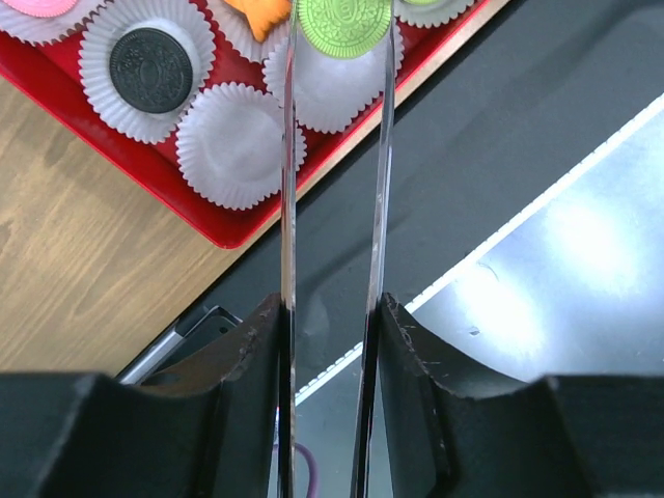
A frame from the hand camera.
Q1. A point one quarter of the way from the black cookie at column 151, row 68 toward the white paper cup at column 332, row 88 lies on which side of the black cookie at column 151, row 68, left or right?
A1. right

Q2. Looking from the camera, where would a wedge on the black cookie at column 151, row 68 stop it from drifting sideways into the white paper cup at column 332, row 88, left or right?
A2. right

